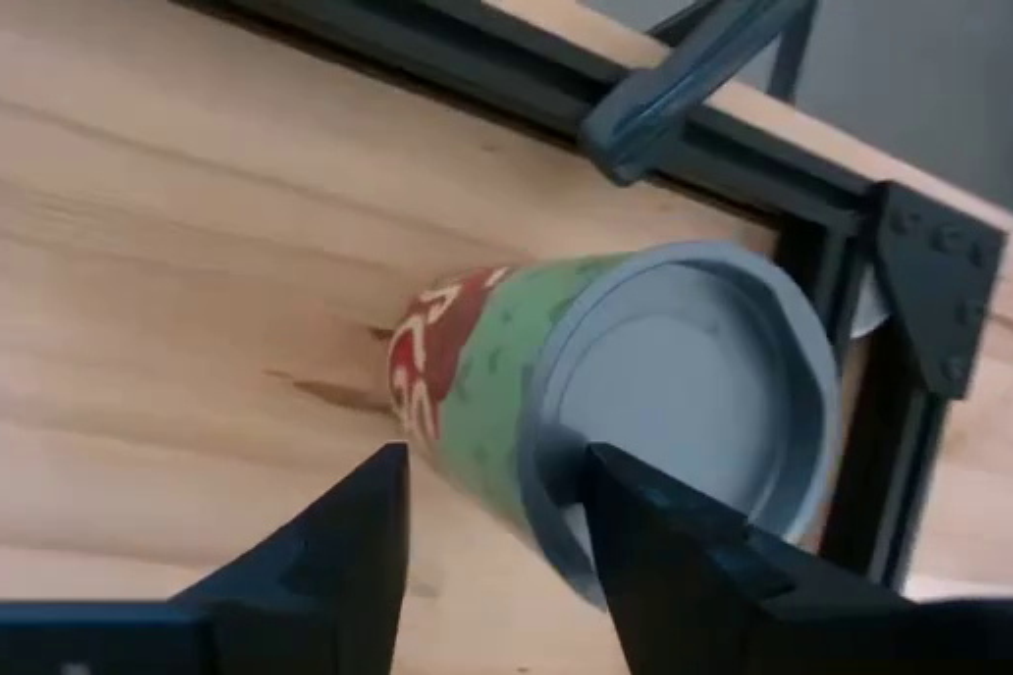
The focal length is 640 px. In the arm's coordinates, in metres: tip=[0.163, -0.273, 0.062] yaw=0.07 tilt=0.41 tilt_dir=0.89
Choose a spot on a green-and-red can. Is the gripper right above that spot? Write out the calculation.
Green-and-red can: at (609, 401)
Spot straight below the gripper: (505, 466)
Offset right in the image ≈ 0.018 m
Offset up in the image ≈ 0.011 m
Image right, in the arm's axes = (cos(yaw), sin(yaw)) = (cos(0.07), sin(0.07)) = (0.998, 0.070)
Image up, in the arm's axes = (-sin(yaw), cos(yaw)) = (-0.070, 0.998)
Move = offset right * image right + offset up * image up = 0.018 * (0.998, 0.070) + 0.011 * (-0.070, 0.998) = (0.017, 0.012) m
Goal = tip + move = (0.163, -0.273) + (0.017, 0.012) = (0.180, -0.261) m
Distance to move = sqrt(0.017^2 + 0.012^2) = 0.021 m
Lined up (within 0.02 m)? 0.021 >= 0.02, so no
